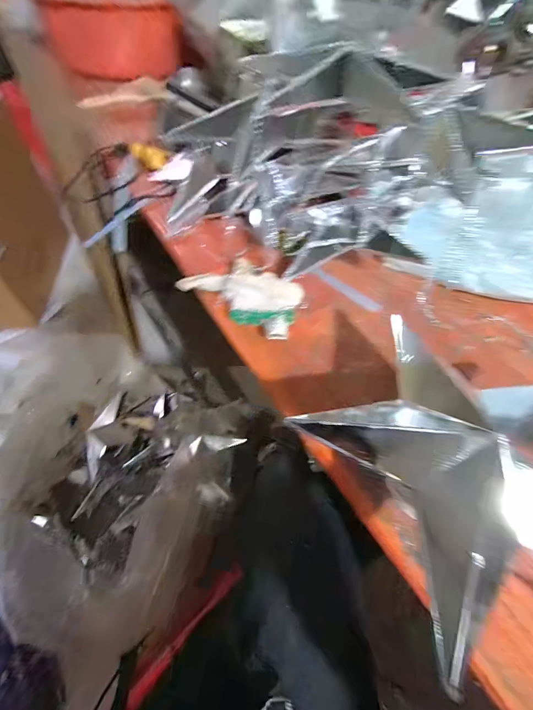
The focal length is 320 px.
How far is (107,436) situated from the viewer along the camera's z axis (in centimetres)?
94.5

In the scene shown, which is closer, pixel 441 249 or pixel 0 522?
pixel 441 249

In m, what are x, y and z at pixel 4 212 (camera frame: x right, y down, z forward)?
(-1.133, -0.617, 1.402)

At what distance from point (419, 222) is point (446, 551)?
405 mm

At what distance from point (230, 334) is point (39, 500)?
769 mm

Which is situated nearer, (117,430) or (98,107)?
(98,107)

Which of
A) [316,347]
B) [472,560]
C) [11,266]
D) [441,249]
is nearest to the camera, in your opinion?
[472,560]

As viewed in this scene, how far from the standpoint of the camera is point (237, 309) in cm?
39.4

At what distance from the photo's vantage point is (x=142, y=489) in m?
0.976

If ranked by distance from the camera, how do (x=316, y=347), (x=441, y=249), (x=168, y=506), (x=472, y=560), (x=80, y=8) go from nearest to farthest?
(x=472, y=560)
(x=316, y=347)
(x=441, y=249)
(x=168, y=506)
(x=80, y=8)

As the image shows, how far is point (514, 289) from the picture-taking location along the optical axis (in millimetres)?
428

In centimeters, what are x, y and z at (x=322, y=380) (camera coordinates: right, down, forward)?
(6.0, 2.7, 34.6)

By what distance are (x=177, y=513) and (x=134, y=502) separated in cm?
34.7

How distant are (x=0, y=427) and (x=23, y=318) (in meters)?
0.823

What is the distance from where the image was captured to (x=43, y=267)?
1.726 meters

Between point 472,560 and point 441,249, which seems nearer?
point 472,560

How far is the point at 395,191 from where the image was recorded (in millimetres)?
438

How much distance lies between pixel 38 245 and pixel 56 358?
2.530 feet

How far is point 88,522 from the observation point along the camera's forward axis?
86.6cm

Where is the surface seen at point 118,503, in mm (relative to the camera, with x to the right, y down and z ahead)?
(-425, 427, 930)

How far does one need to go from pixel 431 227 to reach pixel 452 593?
0.424 metres

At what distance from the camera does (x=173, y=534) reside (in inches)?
26.25

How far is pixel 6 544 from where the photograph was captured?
720 millimetres
